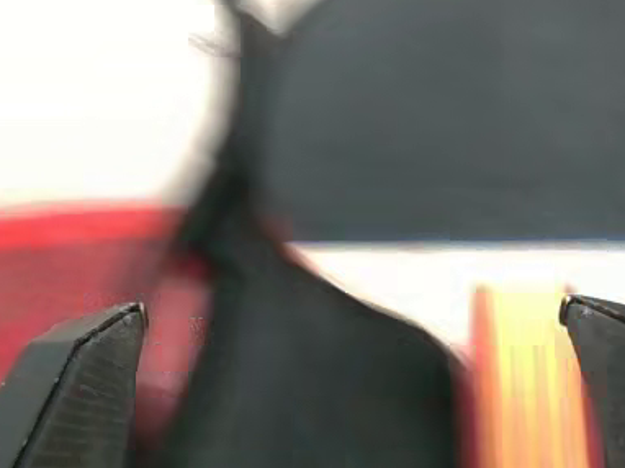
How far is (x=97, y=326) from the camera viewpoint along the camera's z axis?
0.283 ft

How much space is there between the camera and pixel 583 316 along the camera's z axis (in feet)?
0.338

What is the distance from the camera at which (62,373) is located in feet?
0.237

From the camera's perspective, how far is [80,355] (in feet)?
0.250

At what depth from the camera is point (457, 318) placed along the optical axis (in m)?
0.180

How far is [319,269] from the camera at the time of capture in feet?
0.631

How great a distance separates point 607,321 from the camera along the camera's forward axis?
95mm
